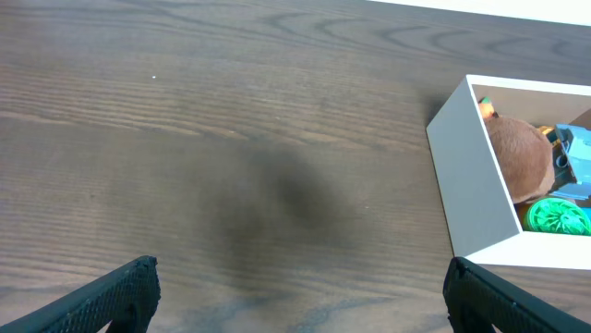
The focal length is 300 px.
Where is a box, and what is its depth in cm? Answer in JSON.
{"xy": [491, 240], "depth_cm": 27.4}
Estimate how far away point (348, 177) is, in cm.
37.2
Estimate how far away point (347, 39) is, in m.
0.506
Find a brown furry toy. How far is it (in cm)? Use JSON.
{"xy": [522, 146], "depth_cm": 30.8}
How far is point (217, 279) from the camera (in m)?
0.298
